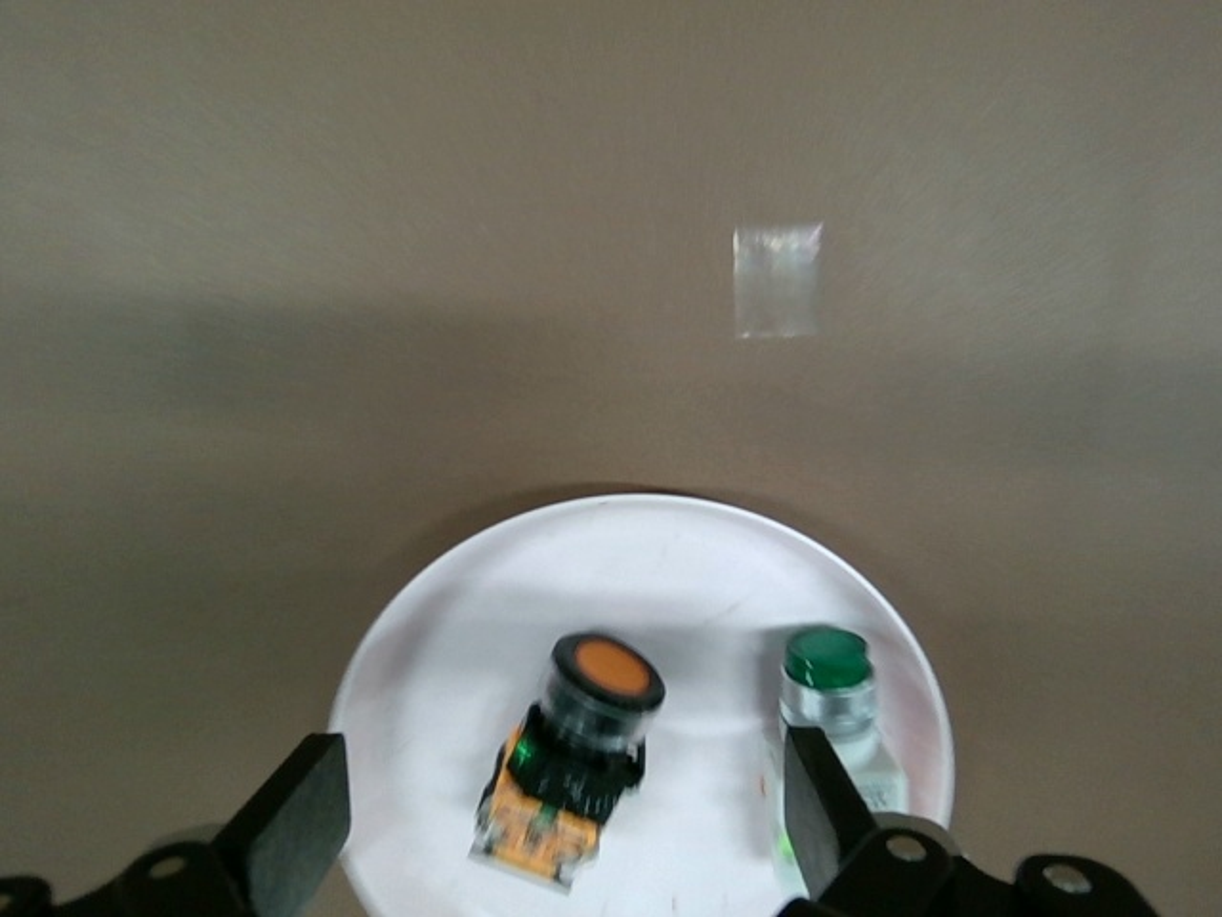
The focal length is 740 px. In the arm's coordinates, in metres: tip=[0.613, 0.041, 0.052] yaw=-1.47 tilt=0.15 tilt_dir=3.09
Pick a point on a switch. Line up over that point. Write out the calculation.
Switch: pixel (583, 736)
Where the gripper would land: (580, 671)
Gap right in the picture ≈ 0.000 m
Gap up in the picture ≈ -0.017 m
Picture right, in the arm's axes = (cos(yaw), sin(yaw)) = (cos(-1.47), sin(-1.47)) = (0.101, -0.995)
Picture up, in the arm's axes = (-sin(yaw), cos(yaw)) = (0.995, 0.101)
Move = gap right * picture right + gap up * picture up = 0.000 * (0.101, -0.995) + (-0.017) * (0.995, 0.101) = (-0.017, -0.002) m
Goal = tip + move = (0.613, 0.041) + (-0.017, -0.002) = (0.596, 0.039) m
Distance to move = sqrt((-0.017)^2 + (-0.002)^2) = 0.017 m
Already lined up (within 0.02 m)? 0.017 < 0.02, so yes
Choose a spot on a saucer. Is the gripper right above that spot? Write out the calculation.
Saucer: pixel (631, 572)
Where the gripper would land: (580, 671)
Gap right in the picture ≈ 0.014 m
Gap up in the picture ≈ 0.019 m
Picture right, in the arm's axes = (cos(yaw), sin(yaw)) = (cos(-1.47), sin(-1.47)) = (0.101, -0.995)
Picture up, in the arm's axes = (-sin(yaw), cos(yaw)) = (0.995, 0.101)
Move = gap right * picture right + gap up * picture up = 0.014 * (0.101, -0.995) + 0.019 * (0.995, 0.101) = (0.020, -0.012) m
Goal = tip + move = (0.613, 0.041) + (0.020, -0.012) = (0.633, 0.029) m
Distance to move = sqrt(0.020^2 + (-0.012)^2) = 0.023 m
Lined up (within 0.02 m)? 0.023 >= 0.02, so no
